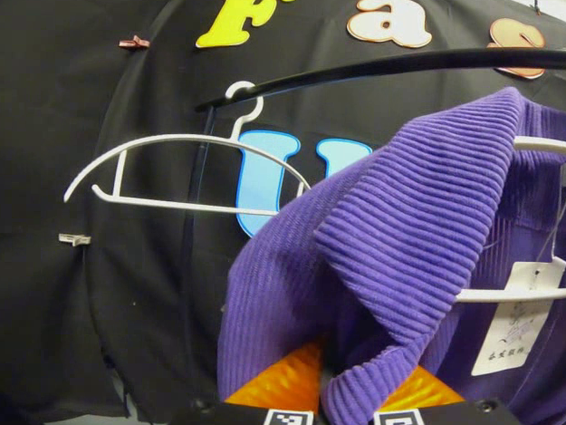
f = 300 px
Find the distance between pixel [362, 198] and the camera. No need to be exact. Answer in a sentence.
Pixel [362, 198] lies at roughly 83 mm from the camera.
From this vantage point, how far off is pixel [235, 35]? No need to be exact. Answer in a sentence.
Along the camera's viewing axis, pixel [235, 35] is 703 mm out.
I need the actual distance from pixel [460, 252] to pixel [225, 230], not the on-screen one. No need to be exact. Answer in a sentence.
The distance from pixel [460, 252] to pixel [225, 230] is 680 mm.
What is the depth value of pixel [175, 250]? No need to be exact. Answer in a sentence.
The distance from the camera to pixel [175, 250] is 763 mm.
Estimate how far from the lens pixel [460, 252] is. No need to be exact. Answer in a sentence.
The camera sees pixel [460, 252] at a depth of 68 mm.
